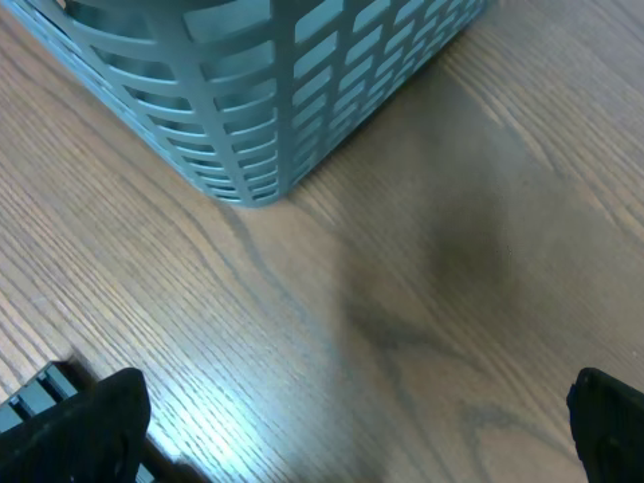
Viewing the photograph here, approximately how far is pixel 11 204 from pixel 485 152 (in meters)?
0.385

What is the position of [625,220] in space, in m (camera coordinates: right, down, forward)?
(0.270, -0.019, 0.364)

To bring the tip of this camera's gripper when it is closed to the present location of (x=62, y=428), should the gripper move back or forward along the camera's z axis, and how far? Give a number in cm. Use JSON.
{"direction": "back", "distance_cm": 2.0}

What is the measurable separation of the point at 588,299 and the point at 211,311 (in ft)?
0.994

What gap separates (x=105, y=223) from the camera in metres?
0.347

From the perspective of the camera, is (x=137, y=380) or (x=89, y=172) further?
(x=89, y=172)

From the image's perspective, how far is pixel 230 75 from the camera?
0.153 m

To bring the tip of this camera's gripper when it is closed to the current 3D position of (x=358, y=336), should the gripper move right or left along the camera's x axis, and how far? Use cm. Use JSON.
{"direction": "right", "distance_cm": 2.2}

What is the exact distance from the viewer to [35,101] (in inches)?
14.64

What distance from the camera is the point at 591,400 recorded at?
0.271ft

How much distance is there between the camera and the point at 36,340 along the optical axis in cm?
32.2

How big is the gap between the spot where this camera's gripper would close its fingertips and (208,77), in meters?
0.117

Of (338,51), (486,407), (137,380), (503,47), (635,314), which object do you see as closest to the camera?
(137,380)

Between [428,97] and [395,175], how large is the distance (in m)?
0.085

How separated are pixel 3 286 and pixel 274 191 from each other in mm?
210

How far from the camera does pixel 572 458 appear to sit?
30.9cm

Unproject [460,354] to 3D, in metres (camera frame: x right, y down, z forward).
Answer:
(0.107, 0.087, 0.328)

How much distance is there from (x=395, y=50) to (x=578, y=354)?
0.272 m

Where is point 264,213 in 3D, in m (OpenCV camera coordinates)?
(-0.045, -0.022, 0.355)

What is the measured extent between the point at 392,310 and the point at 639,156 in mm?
280

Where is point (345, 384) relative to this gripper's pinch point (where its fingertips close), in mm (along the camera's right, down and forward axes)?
(11, 71, 225)

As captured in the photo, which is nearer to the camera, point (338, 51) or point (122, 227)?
point (338, 51)

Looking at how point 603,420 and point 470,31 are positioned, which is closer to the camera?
point 603,420

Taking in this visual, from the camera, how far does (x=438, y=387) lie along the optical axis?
0.322 m

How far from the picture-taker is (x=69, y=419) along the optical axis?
77 mm

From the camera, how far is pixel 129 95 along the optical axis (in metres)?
0.177

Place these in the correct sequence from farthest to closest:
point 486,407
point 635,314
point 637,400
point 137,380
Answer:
point 635,314, point 486,407, point 137,380, point 637,400
